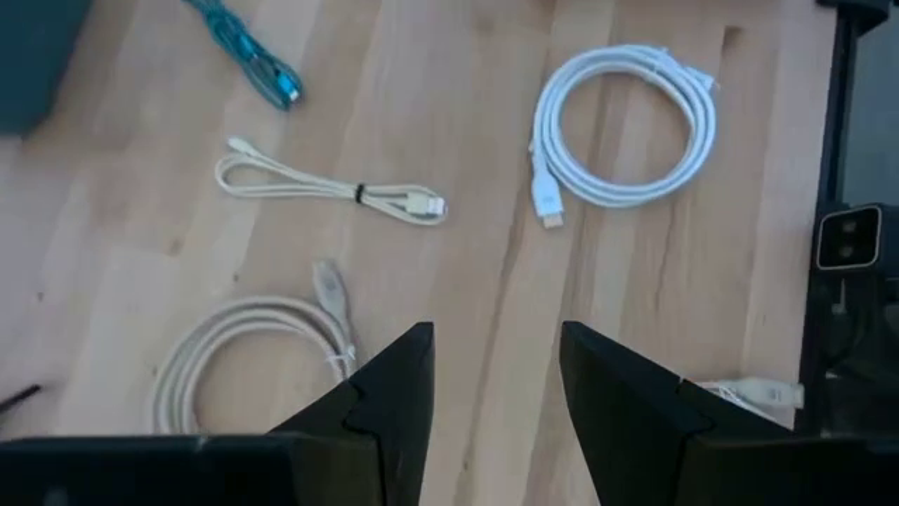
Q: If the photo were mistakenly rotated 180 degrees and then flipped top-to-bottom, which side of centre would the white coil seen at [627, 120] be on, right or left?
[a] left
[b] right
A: [a]
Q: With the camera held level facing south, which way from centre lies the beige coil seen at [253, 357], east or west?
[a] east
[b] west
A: [a]
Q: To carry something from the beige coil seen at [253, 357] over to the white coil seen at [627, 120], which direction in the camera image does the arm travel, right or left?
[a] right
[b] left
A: [a]
